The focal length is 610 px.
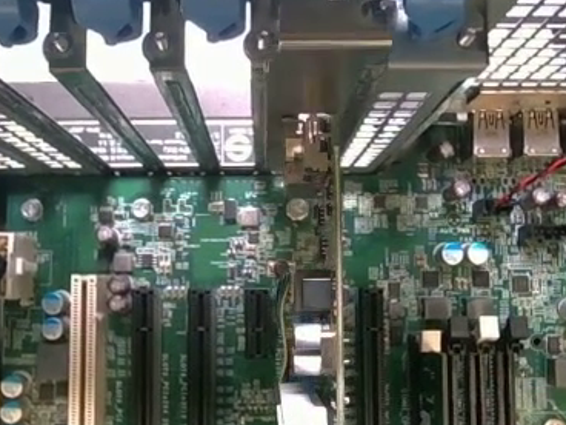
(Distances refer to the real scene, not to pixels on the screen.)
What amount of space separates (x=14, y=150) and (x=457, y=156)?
15.6cm

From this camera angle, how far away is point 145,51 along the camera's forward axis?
0.402 feet

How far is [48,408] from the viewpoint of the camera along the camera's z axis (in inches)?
8.49

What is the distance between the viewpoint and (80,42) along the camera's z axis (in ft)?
0.395

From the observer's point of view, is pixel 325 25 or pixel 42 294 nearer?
pixel 325 25

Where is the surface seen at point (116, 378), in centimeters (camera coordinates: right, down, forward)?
(-6.2, 6.1, 21.9)

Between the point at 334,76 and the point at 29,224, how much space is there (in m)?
0.146

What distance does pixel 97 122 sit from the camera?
161 millimetres

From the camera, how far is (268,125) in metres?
0.161

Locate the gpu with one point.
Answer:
[337,264]

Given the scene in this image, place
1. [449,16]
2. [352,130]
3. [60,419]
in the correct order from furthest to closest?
[60,419], [352,130], [449,16]

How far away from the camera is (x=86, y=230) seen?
0.741 feet

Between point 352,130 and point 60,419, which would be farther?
point 60,419

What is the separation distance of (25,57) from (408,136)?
105mm

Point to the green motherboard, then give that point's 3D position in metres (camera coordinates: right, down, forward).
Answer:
[209, 245], at (-0.028, 0.013, 0.227)

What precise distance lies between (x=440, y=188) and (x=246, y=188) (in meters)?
0.073

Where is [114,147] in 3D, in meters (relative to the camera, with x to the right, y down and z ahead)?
(-0.054, -0.021, 0.193)

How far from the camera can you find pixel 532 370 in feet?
0.736

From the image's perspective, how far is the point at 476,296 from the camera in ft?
0.746
